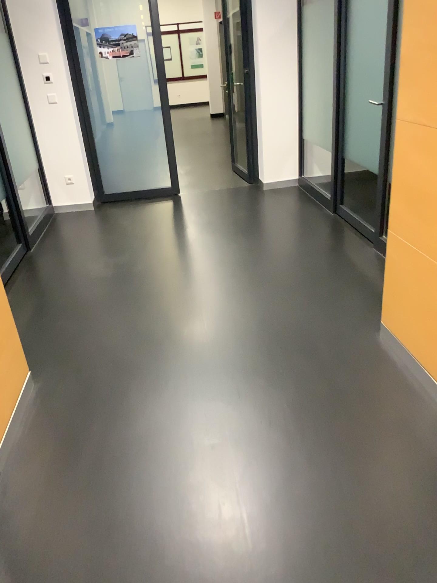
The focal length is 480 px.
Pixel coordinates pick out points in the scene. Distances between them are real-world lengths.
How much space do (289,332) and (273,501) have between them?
1107 millimetres

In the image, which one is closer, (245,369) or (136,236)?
(245,369)

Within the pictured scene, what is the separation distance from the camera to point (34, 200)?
16.4 feet

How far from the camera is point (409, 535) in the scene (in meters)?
1.50

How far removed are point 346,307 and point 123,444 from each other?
1512mm

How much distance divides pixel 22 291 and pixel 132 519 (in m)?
2.26

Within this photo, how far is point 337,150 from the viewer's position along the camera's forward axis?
13.8ft

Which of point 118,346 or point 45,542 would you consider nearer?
point 45,542

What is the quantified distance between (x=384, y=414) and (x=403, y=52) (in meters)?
1.46

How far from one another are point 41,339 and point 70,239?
1.78 meters

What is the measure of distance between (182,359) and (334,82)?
2780 millimetres

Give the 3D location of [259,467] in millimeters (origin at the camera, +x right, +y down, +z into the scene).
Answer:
(156, 675, 1795)

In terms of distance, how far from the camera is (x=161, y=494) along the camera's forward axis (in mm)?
1722

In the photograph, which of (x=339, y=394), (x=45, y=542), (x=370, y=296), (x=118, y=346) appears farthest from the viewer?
(x=370, y=296)

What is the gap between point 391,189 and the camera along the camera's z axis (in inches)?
85.7

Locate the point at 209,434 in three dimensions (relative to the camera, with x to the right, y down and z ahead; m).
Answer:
(-0.03, 0.61, 1.97)

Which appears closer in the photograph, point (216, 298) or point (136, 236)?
point (216, 298)

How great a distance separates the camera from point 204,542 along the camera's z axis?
1.54 metres

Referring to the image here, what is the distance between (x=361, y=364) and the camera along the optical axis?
2328 millimetres

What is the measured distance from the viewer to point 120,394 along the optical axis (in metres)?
2.27

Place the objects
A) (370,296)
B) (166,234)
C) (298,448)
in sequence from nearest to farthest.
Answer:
(298,448)
(370,296)
(166,234)

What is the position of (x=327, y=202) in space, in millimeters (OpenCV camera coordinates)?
(1023, -764, 4477)

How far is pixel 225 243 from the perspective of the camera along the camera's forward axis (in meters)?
3.94
